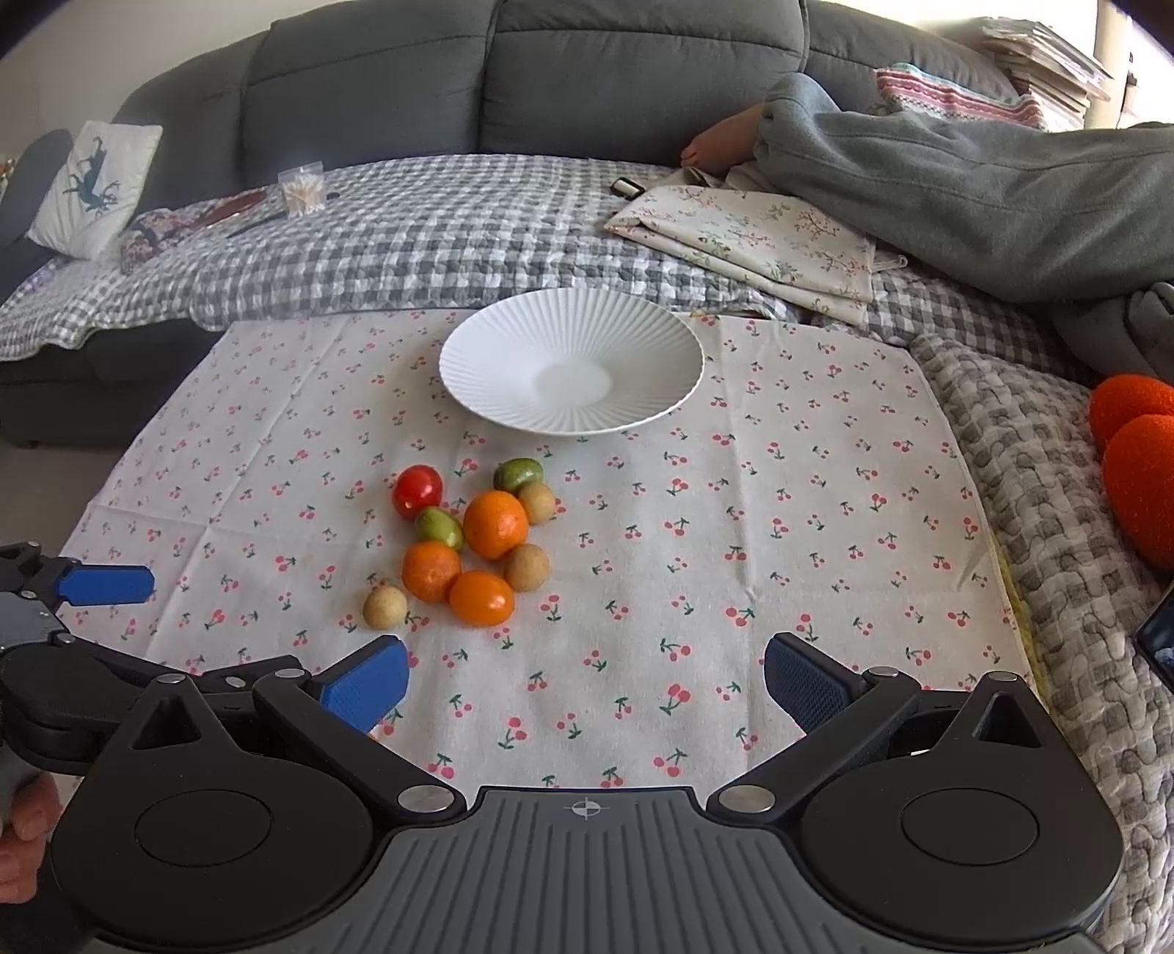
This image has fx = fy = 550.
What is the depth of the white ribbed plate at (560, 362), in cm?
44.6
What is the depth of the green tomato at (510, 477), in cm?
37.7
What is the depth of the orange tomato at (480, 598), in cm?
32.2
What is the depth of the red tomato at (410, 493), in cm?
37.0
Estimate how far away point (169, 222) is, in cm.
76.1
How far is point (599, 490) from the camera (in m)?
0.39
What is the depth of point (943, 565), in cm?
32.9
